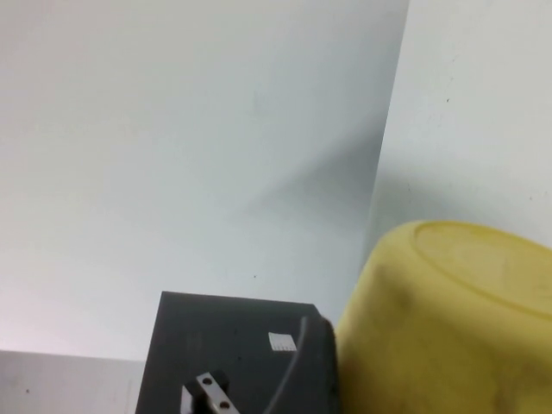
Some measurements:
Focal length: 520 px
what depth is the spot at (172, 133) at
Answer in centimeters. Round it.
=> The spot at (172, 133) sits about 121 centimeters away.
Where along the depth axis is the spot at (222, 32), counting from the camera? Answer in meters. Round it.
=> Its depth is about 1.16 meters.
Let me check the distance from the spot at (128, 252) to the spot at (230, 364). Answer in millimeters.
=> 607 millimeters or so.
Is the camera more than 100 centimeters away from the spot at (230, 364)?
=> nope
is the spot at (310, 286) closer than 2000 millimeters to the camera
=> yep
